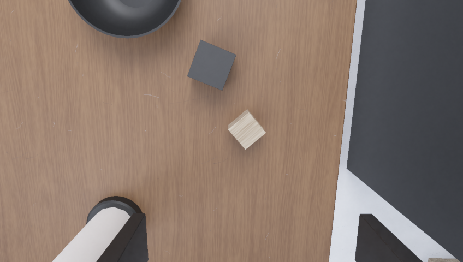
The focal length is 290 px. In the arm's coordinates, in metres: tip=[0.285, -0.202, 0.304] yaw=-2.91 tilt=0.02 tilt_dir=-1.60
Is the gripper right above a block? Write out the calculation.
Block: pixel (246, 129)
Spot straight below the gripper: (235, 118)
Gap right in the picture ≈ 0.015 m
Gap up in the picture ≈ -0.010 m
Picture right, in the arm's axes = (cos(yaw), sin(yaw)) = (cos(-2.91), sin(-2.91)) = (-0.973, -0.230)
Picture up, in the arm's axes = (-sin(yaw), cos(yaw)) = (0.230, -0.973)
Move = gap right × picture right + gap up × picture up = 0.015 × (-0.973, -0.230) + (-0.010) × (0.230, -0.973) = (-0.017, 0.006) m
Target = tip + move = (0.285, -0.202) + (-0.017, 0.006) = (0.268, -0.196) m
Distance to move = √((-0.017)² + 0.006²) = 0.018 m
Lined up (within 0.02 m)? 0.018 < 0.02, so yes
